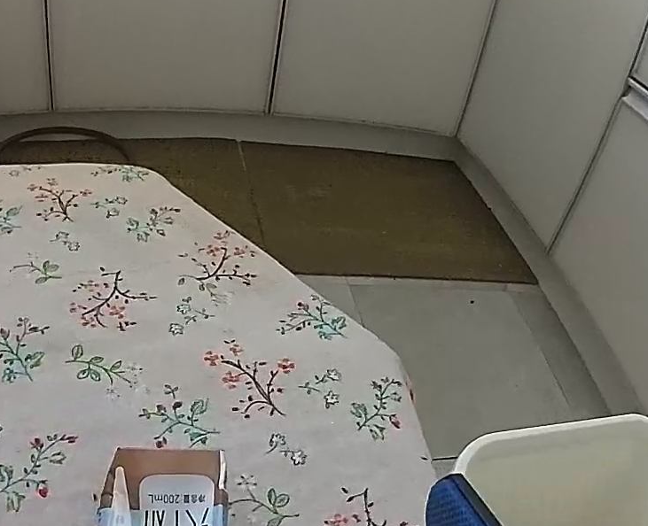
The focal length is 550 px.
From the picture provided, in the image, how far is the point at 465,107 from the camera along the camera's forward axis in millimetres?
1091

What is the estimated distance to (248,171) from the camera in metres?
0.996

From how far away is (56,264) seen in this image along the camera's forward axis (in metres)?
0.343

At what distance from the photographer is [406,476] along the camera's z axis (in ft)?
0.937

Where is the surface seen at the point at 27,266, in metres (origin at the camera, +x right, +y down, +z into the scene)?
(-0.199, -0.001, 0.333)

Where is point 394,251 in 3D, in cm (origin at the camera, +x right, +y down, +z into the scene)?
(11.6, -2.0, 90.0)

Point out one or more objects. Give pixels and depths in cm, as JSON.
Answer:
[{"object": "white bin", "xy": [618, 502], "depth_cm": 38.0}, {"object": "table", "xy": [59, 298], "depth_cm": 32.0}]

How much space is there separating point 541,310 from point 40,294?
0.797 metres

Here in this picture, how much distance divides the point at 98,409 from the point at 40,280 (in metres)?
0.111

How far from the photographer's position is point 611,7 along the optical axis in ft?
2.186

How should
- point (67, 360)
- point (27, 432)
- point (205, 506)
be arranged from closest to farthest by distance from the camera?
1. point (205, 506)
2. point (27, 432)
3. point (67, 360)

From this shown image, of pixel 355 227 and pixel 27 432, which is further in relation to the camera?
pixel 355 227

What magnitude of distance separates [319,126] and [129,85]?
0.375 m

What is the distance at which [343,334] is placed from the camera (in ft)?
1.202

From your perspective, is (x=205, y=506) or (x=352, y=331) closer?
(x=205, y=506)

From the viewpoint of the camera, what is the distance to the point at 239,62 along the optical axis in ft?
3.051

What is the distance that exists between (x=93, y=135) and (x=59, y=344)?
0.778 metres

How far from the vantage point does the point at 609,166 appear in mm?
713
